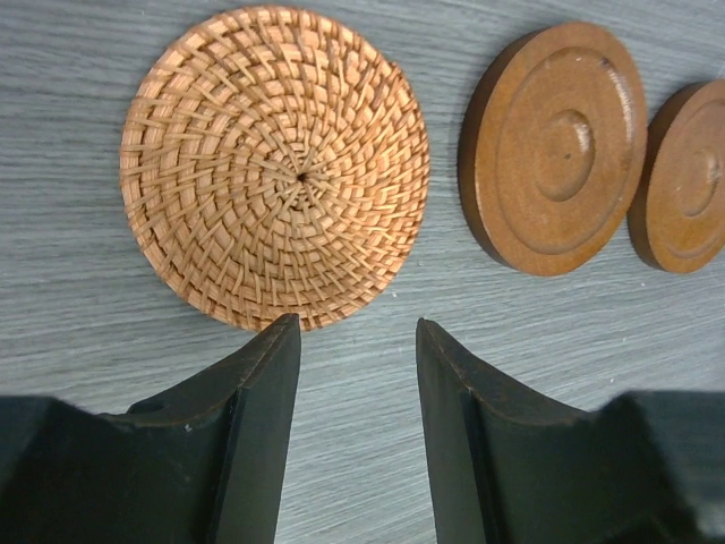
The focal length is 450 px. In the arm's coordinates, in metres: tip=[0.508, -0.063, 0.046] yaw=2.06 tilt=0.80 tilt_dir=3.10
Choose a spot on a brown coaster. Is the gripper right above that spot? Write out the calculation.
Brown coaster: pixel (275, 146)
Going straight down, the gripper lands at: (332, 309)
Offset right in the image ≈ -0.021 m
Offset up in the image ≈ 0.058 m
Image right, in the arm's axes = (cos(yaw), sin(yaw)) = (cos(2.06), sin(2.06)) = (-0.470, 0.883)
Image up, in the arm's axes = (-sin(yaw), cos(yaw)) = (-0.883, -0.470)
Move = offset right × image right + offset up × image up = -0.021 × (-0.470, 0.883) + 0.058 × (-0.883, -0.470) = (-0.041, -0.046) m
Target = tip + move = (0.508, -0.063) + (-0.041, -0.046) = (0.467, -0.109) m
Length of the move = √((-0.041)² + (-0.046)²) = 0.062 m
Lined up (within 0.02 m)? 0.062 ≥ 0.02, so no
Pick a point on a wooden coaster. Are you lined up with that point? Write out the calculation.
Wooden coaster: pixel (555, 135)
Going straight down, the gripper lands at: (332, 309)
Offset right in the image ≈ 0.107 m
Offset up in the image ≈ 0.069 m
Image right, in the arm's axes = (cos(yaw), sin(yaw)) = (cos(2.06), sin(2.06)) = (-0.470, 0.883)
Image up, in the arm's axes = (-sin(yaw), cos(yaw)) = (-0.883, -0.470)
Move = offset right × image right + offset up × image up = 0.107 × (-0.470, 0.883) + 0.069 × (-0.883, -0.470) = (-0.111, 0.062) m
Target = tip + move = (0.508, -0.063) + (-0.111, 0.062) = (0.397, -0.001) m
Length of the move = √((-0.111)² + 0.062²) = 0.127 m
Lined up (within 0.02 m)? 0.127 ≥ 0.02, so no
